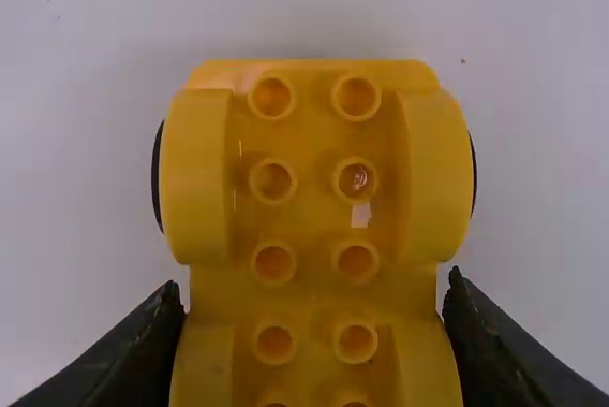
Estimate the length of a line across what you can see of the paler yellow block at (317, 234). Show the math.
Physical size ≈ 5.2 cm
Endpoints: (165, 234), (463, 234)
Size in the image = 463 - 165 = 298 px
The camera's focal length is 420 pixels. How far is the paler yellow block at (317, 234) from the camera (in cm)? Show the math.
Distance from the camera = focal length * physical size / size in the image = 420 * 5.2 / 298 = 7.3 cm
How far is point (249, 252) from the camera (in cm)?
7.8
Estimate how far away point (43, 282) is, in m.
0.14
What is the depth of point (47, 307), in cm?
14.0
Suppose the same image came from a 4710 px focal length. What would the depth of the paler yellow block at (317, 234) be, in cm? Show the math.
Distance from the camera = focal length * physical size / size in the image = 4710 * 5.2 / 298 = 82.2 cm
